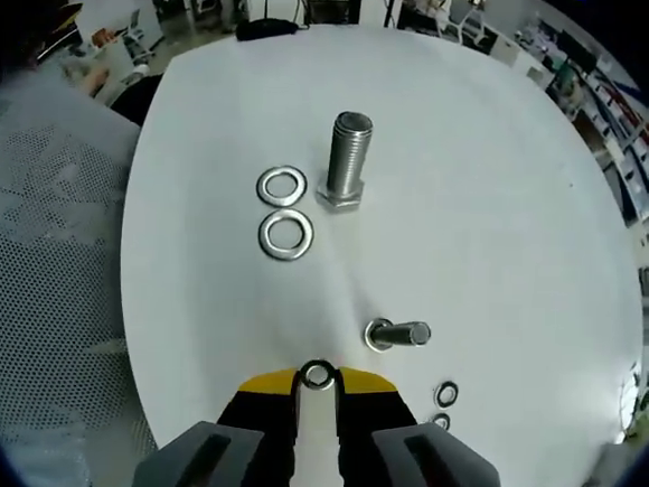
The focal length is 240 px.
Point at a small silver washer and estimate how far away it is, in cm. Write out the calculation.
Location: (287, 200)
Opposite edges: (256, 186), (306, 186)
Size in pixels = 306 - 256 = 50 px
True size ~ 3.5 cm
Depth = focal length * true size / size in pixels = 240 * 3.5 / 50 = 16.8 cm
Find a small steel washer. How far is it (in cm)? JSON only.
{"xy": [311, 365], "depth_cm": 12.3}
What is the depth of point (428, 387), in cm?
12.2
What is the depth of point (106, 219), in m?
0.169
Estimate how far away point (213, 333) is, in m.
0.134
